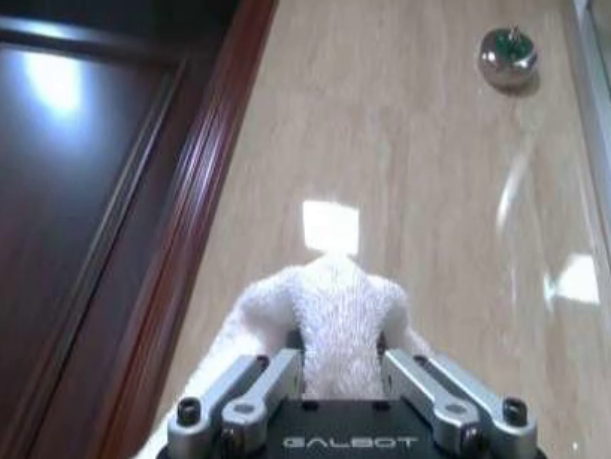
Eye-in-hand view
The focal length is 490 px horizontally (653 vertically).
depth from camera for the point at [513, 44]
I need it in centimetres. Number only. Answer: 77.1
Between the point at [50, 301] and the point at [11, 18], which is further from where the shot was taken? Answer: point at [11, 18]
Which object, the point at [75, 349] or the point at [347, 329], has more distance to the camera? Answer: point at [75, 349]
The point at [35, 277] or the point at [427, 11], which one's closer? Answer: point at [35, 277]
Length of the straight line joining the point at [75, 349] and the point at [11, 18]? I need it in centimetres. Number only. Answer: 70.2
